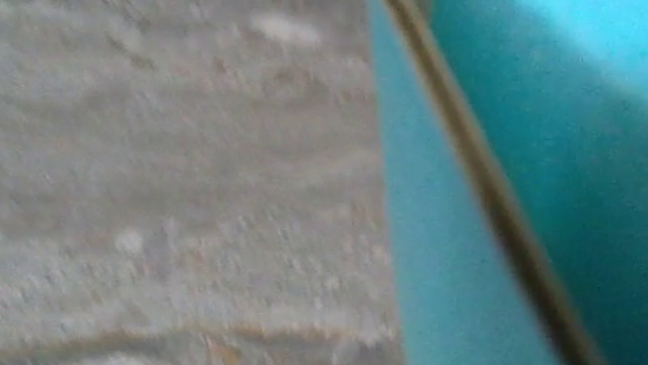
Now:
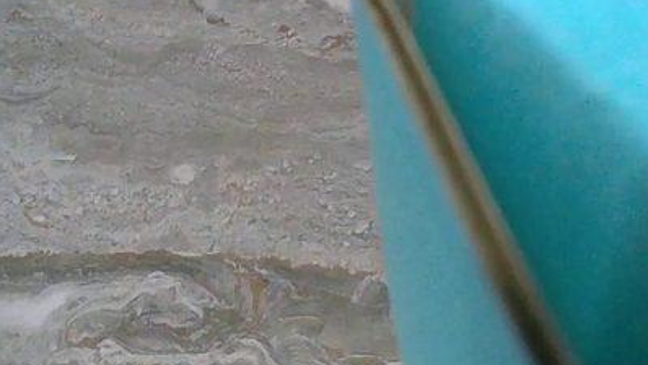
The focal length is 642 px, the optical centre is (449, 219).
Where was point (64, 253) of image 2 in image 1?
[7, 345]
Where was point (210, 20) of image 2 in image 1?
[135, 61]
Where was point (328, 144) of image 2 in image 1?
[284, 195]
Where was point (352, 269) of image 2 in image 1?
[327, 330]
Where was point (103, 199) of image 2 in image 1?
[43, 280]
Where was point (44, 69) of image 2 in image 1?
out of view
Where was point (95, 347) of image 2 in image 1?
out of view
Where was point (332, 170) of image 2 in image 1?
[293, 223]
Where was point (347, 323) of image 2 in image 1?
out of view
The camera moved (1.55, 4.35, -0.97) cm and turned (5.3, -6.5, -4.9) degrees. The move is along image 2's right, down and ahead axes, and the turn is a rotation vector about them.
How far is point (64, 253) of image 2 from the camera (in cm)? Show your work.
In image 1: (7, 345)
Lens distortion: small
Without the rotation = (7, 345) rotated by (-5.3, 6.5, 4.9) degrees = (89, 363)
Shift in y = 363 - 253 = 110 px
Pixels from centre = 363 - 219 = 144 px
Depth = (focal length * move down - pixels from centre * move ahead) / shift = (642 * 4.35 - 144 * (-0.97)) / 110 = (2792.7 - (-139.68)) / 110 = 2932.38 / 110 = 26.7 cm
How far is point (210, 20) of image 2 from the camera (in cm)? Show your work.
In image 1: (135, 61)
Lens distortion: small
Without the rotation = (135, 61) rotated by (-5.3, 6.5, 4.9) degrees = (237, 107)
Shift in y = 107 - 20 = 87 px
Pixels from centre = 107 - 219 = -112 px
Depth = (focal length * move down - pixels from centre * move ahead) / shift = (642 * 4.35 - (-112) * (-0.97)) / 87 = (2792.7 - 108.64) / 87 = 2684.06 / 87 = 30.9 cm
